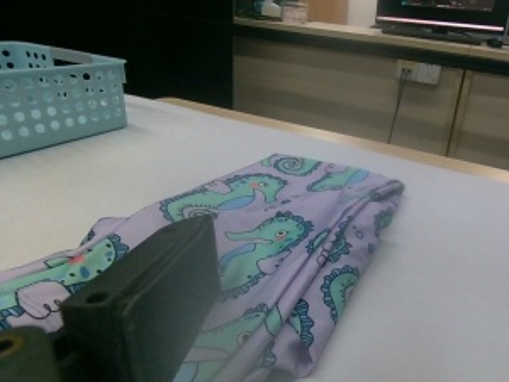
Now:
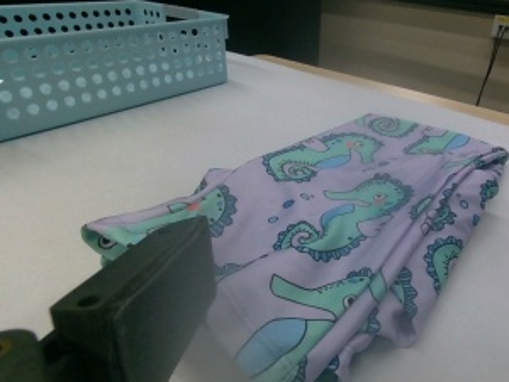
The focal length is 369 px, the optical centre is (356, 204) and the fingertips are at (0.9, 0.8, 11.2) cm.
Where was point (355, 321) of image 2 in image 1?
[250, 357]
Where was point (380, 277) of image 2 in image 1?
[276, 311]
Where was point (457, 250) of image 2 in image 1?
[353, 278]
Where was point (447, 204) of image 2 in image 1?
[343, 236]
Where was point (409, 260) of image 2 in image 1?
[306, 292]
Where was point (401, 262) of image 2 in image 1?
[297, 294]
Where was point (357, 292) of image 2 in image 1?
[252, 329]
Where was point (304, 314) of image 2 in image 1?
[196, 357]
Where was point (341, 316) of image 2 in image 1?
[235, 354]
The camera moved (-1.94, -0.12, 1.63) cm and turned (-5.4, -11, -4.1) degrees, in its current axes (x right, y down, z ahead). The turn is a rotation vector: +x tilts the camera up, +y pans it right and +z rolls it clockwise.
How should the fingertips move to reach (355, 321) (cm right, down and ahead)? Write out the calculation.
Same point in image 1: (250, 357)
Lens distortion: small
Without the rotation = (250, 357) rotated by (5.4, 11, 4.1) degrees = (317, 308)
Shift in x = 317 − 355 = -38 px
Pixels from centre = 317 − 356 = -39 px
Depth = (focal length × move right − pixels from centre × move ahead) / shift = (369 × (-1.94) − (-39) × 1.63) / (-38) = (-715.86 − (-63.57)) / (-38) = -652.29 / (-38) = 17.2 cm
Right of the camera = (x − centre x) × depth / focal length = (355 − 356) × 17.2 / 369 = 0.0 cm
Down from the camera = (y − centre y) × depth / focal length = (321 − 204) × 17.2 / 369 = 5.5 cm
From the fingertips = (right, down, depth) − fingertips = (0.0, 5.5, 17.2) − (0.9, 0.8, 11.2) = (-0.9, 4.7, 6.0) cm
Between the fingers? no
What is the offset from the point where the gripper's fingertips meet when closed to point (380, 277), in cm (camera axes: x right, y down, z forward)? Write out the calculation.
Same point in image 1: (276, 311)
Lens distortion: small
Without the rotation = (276, 311) rotated by (5.4, 11, 4.1) degrees = (343, 269)
Shift in x = 343 − 380 = -37 px
Pixels from centre = 343 − 356 = -13 px
Depth = (focal length × move right − pixels from centre × move ahead) / shift = (369 × (-1.94) − (-13) × 1.63) / (-37) = (-715.86 − (-21.19)) / (-37) = -694.67 / (-37) = 18.8 cm
Right of the camera = (x − centre x) × depth / focal length = (380 − 356) × 18.8 / 369 = 1.2 cm
Down from the camera = (y − centre y) × depth / focal length = (277 − 204) × 18.8 / 369 = 3.7 cm
From the fingertips = (right, down, depth) − fingertips = (1.2, 3.7, 18.8) − (0.9, 0.8, 11.2) = (0.3, 2.9, 7.6) cm
Between the fingers? no
